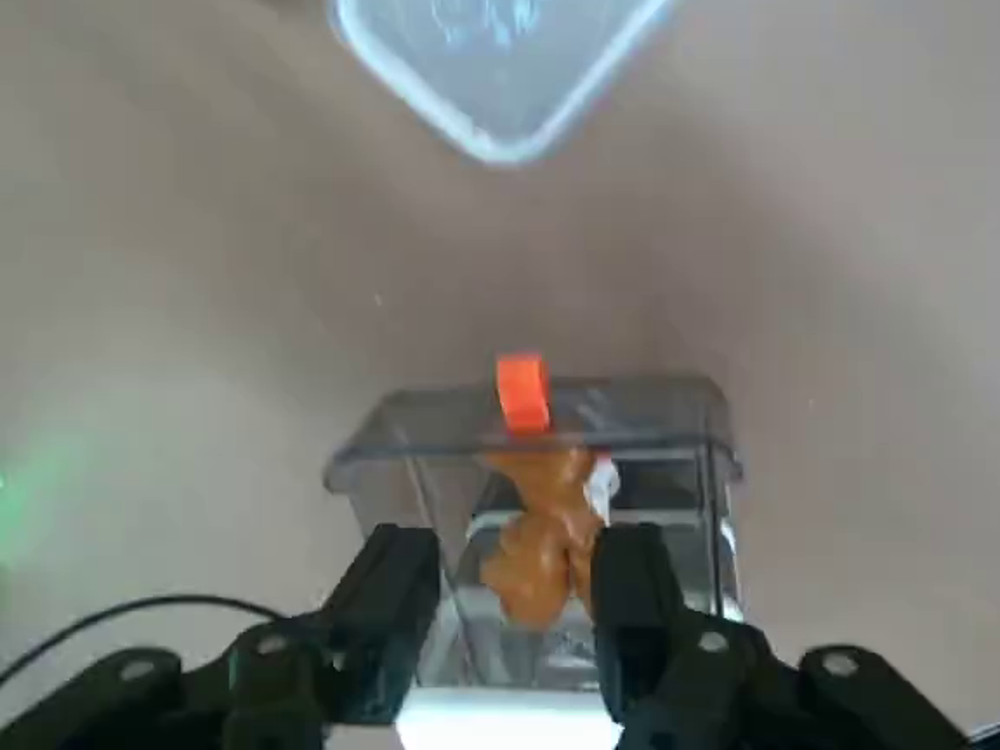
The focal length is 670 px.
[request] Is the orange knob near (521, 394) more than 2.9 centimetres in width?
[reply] No
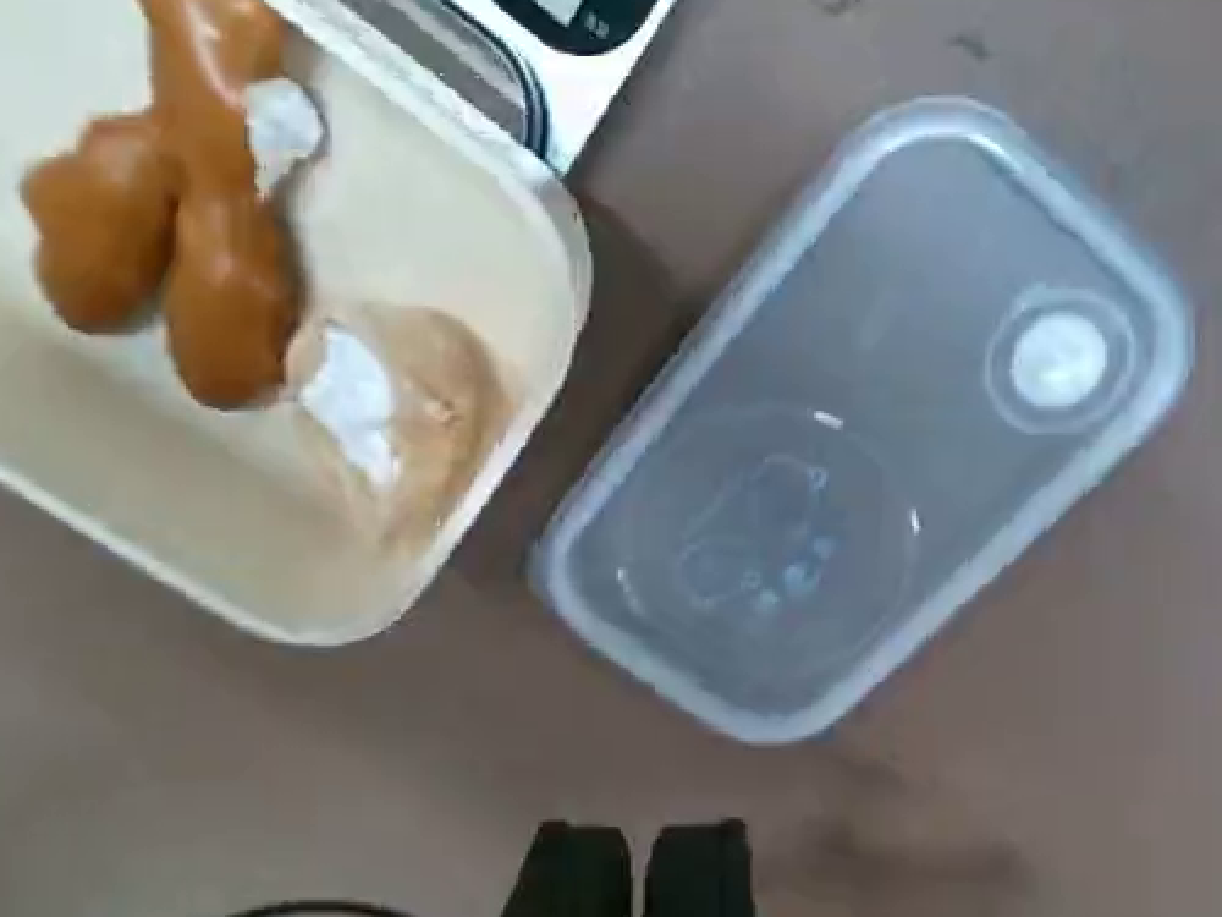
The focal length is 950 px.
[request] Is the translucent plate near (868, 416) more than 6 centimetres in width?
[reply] Yes
